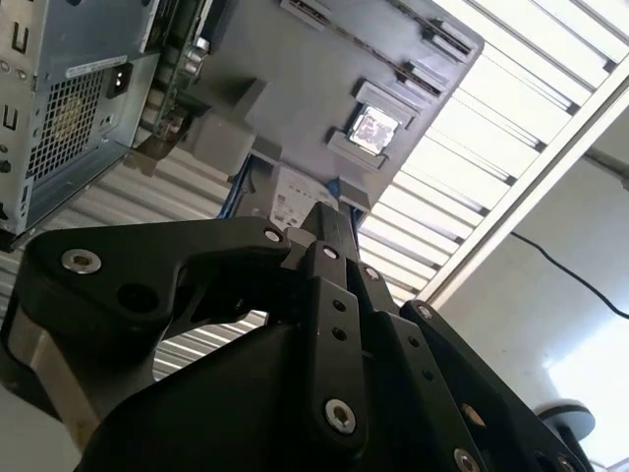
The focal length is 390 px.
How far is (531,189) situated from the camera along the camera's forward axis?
15.14 inches

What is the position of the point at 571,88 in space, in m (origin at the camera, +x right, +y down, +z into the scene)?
(0.225, -0.128, 0.335)

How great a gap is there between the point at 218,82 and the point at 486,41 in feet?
0.74

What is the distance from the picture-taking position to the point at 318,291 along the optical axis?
0.09 m

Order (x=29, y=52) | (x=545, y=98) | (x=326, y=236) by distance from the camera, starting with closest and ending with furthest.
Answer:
(x=326, y=236) → (x=29, y=52) → (x=545, y=98)

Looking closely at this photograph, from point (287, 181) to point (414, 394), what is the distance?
27.0 cm

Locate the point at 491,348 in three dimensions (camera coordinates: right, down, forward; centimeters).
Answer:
(66.5, 42.4, 144.3)

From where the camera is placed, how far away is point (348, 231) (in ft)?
0.48

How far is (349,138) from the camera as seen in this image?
339 millimetres

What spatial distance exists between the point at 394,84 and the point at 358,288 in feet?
0.85

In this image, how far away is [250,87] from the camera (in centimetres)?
32.6

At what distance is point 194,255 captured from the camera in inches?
3.43

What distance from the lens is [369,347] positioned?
3.82 inches

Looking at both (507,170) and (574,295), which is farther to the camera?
(574,295)

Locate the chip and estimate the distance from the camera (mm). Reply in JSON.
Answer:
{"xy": [373, 129], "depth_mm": 333}

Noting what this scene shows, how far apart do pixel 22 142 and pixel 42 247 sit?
0.16 m

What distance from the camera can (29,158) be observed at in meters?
0.20

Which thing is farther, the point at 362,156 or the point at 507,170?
the point at 507,170
